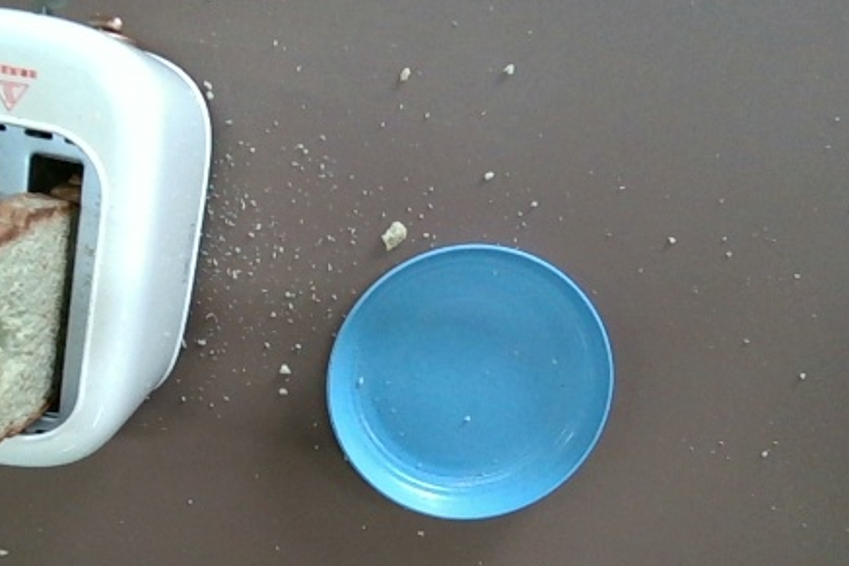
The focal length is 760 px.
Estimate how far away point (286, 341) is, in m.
0.53
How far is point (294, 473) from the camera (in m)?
0.56
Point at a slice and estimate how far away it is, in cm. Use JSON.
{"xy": [0, 312], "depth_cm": 30.9}
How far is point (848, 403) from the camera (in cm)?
54.8
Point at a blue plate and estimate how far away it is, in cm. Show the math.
Position in the image: (471, 380)
Endpoints: (329, 382), (612, 382)
Size in the image = 612 - 329 = 283 px
Actual size ~ 19.5 cm
Depth = focal length * actual size / size in the image = 760 * 19.5 / 283 = 52.4 cm
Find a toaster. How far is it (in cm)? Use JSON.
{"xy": [43, 96], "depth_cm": 33.7}
